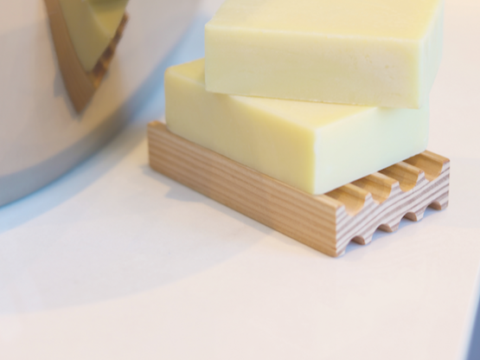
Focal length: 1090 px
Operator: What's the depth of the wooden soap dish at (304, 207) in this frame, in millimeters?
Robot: 404mm
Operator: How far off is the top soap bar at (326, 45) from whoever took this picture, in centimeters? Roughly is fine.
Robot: 40cm
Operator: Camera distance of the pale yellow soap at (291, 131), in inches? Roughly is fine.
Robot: 16in
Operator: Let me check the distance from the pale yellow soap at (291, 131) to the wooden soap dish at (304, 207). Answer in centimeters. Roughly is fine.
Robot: 3cm
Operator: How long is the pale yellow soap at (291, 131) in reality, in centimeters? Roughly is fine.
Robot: 10cm
